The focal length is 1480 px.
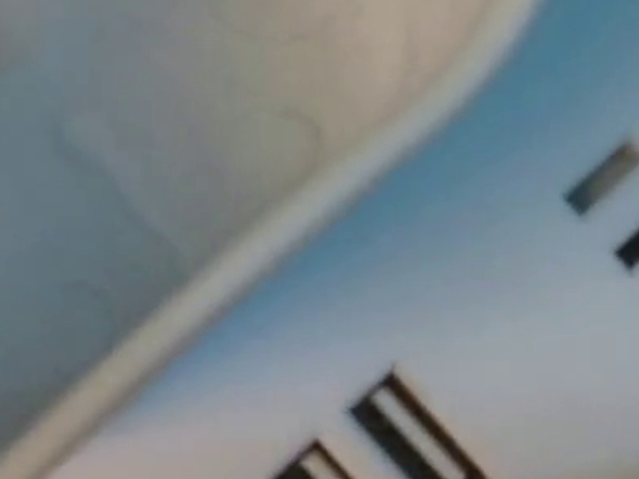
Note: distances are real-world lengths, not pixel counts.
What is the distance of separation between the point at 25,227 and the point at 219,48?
0.068 feet

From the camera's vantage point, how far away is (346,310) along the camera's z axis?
11.4 cm

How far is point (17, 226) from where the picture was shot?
11.6 cm

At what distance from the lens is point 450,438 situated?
0.115 metres

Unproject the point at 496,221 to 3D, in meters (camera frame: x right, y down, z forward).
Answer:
(0.014, -0.001, 0.115)

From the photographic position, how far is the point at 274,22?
11.6 centimetres

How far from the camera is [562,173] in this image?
0.115 m

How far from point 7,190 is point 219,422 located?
0.080 ft

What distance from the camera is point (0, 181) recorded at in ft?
0.379

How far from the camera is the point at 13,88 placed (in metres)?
0.115

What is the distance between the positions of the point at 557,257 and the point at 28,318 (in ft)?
0.135

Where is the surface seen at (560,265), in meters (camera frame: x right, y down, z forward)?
(0.019, 0.002, 0.115)

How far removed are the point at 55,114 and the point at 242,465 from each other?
0.031 m

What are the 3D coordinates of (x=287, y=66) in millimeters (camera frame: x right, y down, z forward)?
(-3, -14, 116)

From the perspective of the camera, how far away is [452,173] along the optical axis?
0.376 feet

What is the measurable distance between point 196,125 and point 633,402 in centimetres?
4.0

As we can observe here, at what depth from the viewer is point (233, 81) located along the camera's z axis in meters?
0.116
